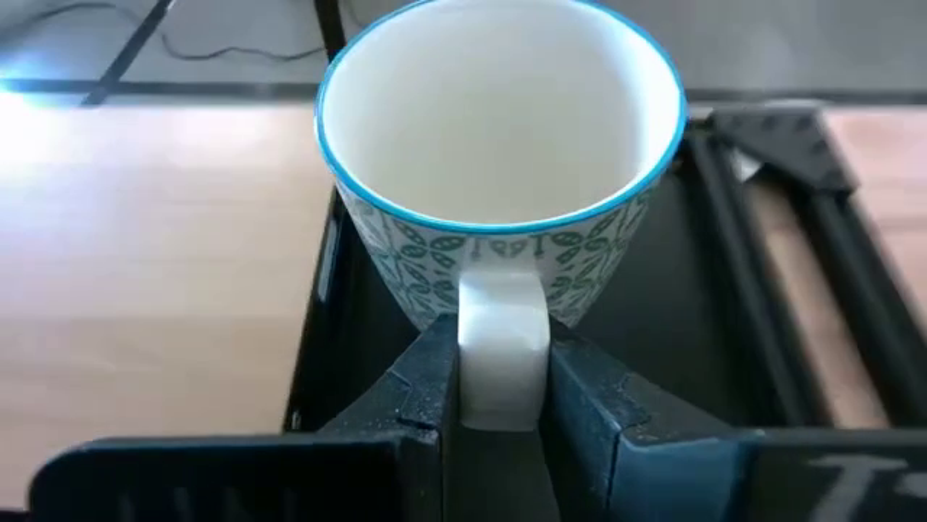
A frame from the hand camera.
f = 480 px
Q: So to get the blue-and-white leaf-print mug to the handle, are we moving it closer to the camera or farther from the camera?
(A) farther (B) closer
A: (B)
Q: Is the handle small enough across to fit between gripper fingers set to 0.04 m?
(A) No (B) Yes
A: (B)
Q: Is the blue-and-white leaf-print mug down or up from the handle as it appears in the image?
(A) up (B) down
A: (A)
